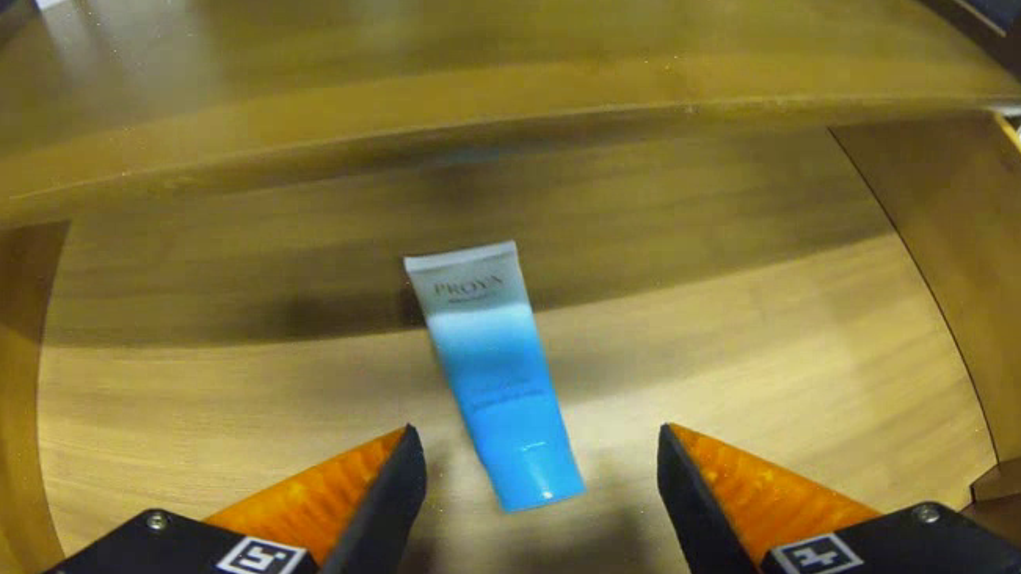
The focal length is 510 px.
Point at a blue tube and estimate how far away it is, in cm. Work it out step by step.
Location: (496, 374)
Opposite edges: (450, 389), (546, 362)
Apparent span = √((546 − 450)² + (389 − 362)²) = 100 px
True span ≈ 3.5 cm
Distance = focal length × true span ÷ apparent span = 510 × 3.5 ÷ 100 = 17.9 cm
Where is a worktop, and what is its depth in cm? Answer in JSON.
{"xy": [461, 29], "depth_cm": 13.7}
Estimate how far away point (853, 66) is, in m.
0.142
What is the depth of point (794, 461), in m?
0.171
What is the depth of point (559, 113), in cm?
11.4
